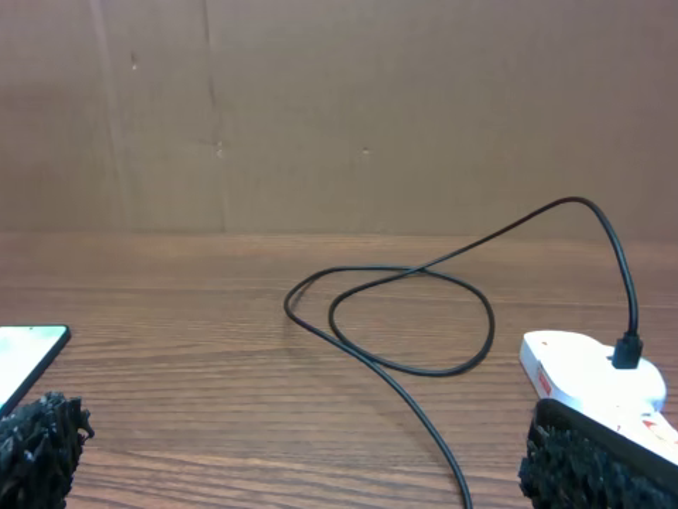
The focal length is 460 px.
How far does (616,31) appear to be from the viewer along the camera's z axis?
1.729 ft

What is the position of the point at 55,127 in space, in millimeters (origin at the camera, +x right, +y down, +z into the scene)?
(-380, -170, 587)

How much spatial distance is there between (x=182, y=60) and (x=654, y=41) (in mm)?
544

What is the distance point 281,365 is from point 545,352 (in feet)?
0.694

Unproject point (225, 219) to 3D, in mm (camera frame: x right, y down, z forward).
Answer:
(-160, -49, 635)

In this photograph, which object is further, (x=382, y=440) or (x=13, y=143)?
(x=13, y=143)

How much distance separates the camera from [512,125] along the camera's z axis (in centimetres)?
57.2

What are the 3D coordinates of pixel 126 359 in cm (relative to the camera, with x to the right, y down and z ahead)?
(-18.6, 9.2, 38.9)

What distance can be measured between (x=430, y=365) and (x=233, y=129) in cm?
38.3

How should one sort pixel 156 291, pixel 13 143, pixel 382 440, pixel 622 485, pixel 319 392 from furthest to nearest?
pixel 13 143
pixel 156 291
pixel 319 392
pixel 382 440
pixel 622 485

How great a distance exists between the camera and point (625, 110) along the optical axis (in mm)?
562

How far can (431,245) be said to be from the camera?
0.608 m

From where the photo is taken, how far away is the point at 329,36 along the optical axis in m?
0.534

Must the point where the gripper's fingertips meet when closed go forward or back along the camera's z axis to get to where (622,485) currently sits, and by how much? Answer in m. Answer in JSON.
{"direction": "back", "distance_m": 0.023}

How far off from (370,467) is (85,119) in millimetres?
554

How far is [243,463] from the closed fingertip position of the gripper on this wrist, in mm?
235

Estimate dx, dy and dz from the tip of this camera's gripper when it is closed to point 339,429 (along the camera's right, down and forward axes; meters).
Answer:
(0.007, 0.090, 0.232)

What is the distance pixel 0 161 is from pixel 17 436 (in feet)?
2.304

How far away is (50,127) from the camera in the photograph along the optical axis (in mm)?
587

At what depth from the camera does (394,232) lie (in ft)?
2.081

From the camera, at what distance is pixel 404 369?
38.3 centimetres

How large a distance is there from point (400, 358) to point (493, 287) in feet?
0.553

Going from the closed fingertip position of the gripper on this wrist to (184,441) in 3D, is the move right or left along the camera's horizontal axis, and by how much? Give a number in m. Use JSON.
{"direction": "left", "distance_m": 0.101}

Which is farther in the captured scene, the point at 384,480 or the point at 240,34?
the point at 240,34

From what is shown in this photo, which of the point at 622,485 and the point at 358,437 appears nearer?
the point at 622,485

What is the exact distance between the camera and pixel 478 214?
0.621 metres

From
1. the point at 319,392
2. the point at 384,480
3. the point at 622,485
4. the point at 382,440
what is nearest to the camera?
the point at 622,485
